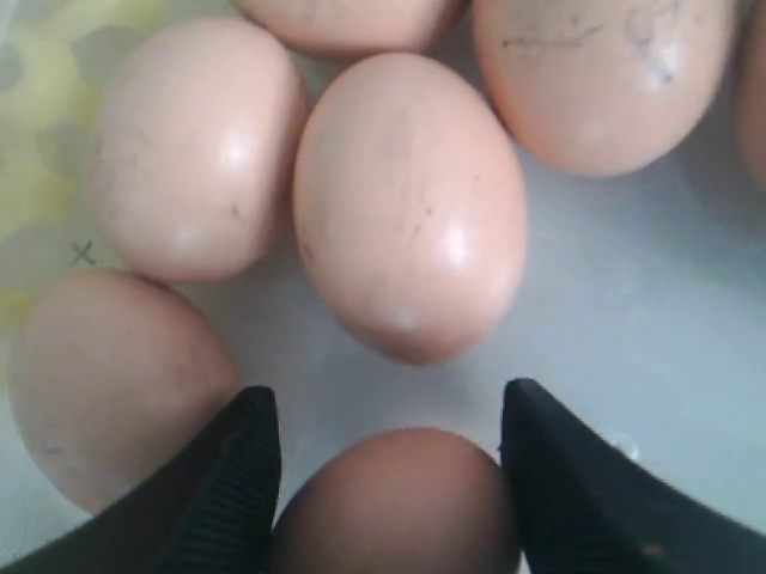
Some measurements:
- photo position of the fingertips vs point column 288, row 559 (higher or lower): Higher
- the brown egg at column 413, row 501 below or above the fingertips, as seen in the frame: Below
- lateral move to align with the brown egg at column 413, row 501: Right: 3 mm
